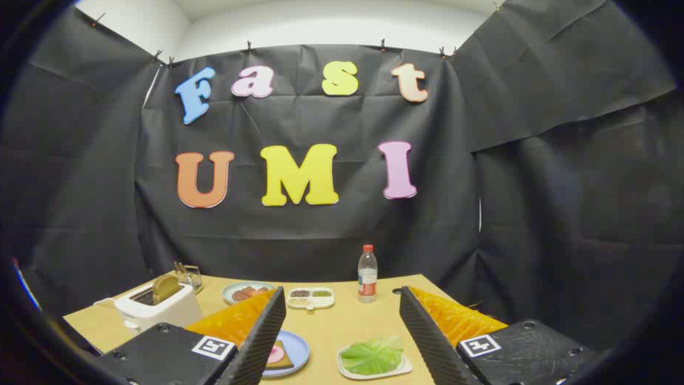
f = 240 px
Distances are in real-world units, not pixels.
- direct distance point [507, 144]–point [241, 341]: 108.9 centimeters.
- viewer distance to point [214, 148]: 102.5 centimeters.
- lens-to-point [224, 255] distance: 97.8 centimeters.
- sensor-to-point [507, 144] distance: 80.6 centimeters.
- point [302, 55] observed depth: 107.7 centimeters.
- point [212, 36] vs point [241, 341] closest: Point [241, 341].
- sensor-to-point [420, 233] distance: 108.2 centimeters.
